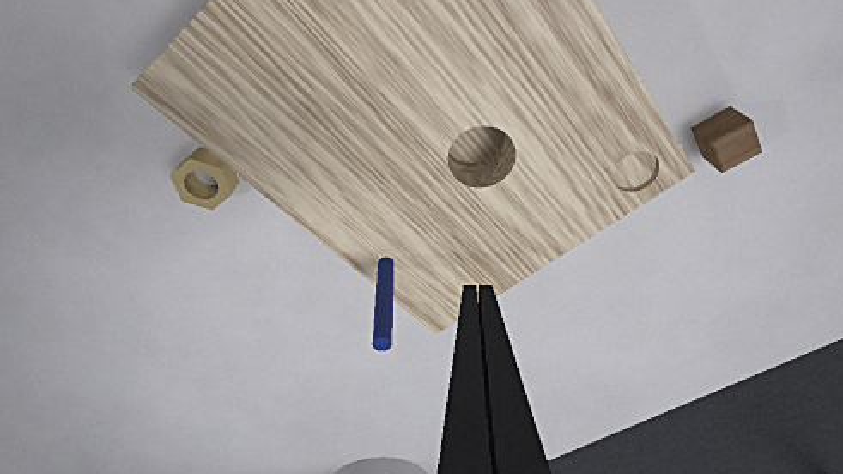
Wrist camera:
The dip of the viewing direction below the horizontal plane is 54°.
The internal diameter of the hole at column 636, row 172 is 2 centimeters.
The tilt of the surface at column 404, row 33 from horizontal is 0°.
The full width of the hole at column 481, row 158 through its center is 3 centimeters.
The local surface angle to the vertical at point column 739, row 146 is 90°.
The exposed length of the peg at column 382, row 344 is 5 centimeters.
